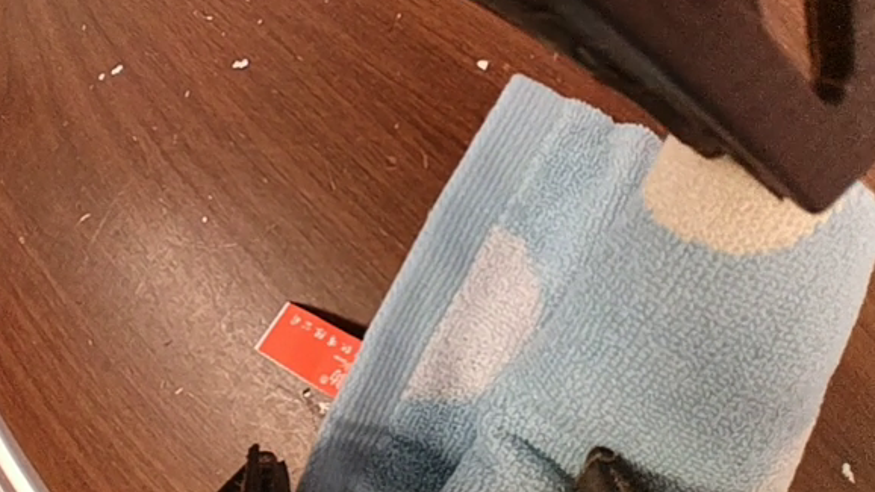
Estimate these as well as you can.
[request] Turning the image 90 degrees counterclockwise, in which half would the orange tag seen at (298, 342) land, top or bottom?
a) bottom
b) top
[reply] a
[request] With pixel x increasing to the right, is the blue towel seen at (604, 286)'s x-coordinate minus the image centre's x positive or negative?
a) positive
b) negative
[reply] a
